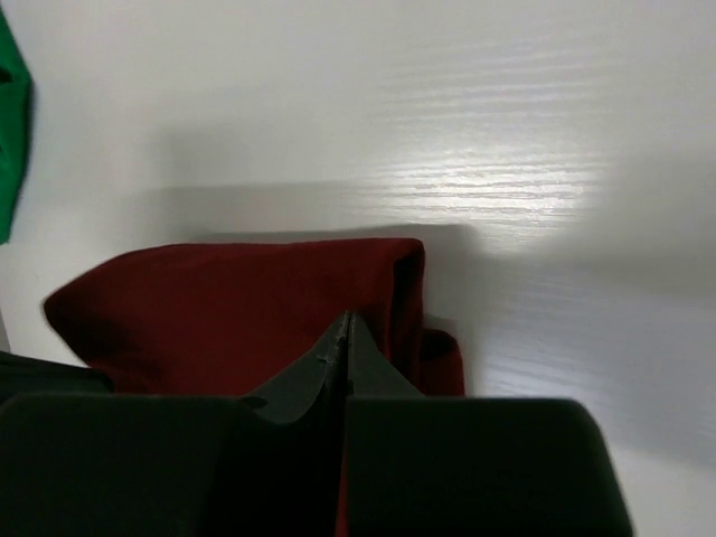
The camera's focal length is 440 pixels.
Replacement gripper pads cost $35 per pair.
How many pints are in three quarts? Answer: Six pints
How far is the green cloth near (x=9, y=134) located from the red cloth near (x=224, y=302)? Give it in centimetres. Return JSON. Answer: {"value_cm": 31}
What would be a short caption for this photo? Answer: Robot gripper over dark red fabric
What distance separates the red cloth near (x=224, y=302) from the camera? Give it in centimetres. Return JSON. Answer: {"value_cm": 23}
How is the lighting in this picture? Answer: Dim, with a bright glare on the table
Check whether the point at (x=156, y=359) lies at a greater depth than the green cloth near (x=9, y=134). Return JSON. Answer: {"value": false}
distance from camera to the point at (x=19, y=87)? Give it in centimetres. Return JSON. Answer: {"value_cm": 36}
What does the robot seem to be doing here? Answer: Handling or folding cloth
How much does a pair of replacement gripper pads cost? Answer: A pair of replacement gripper pads costs $35.
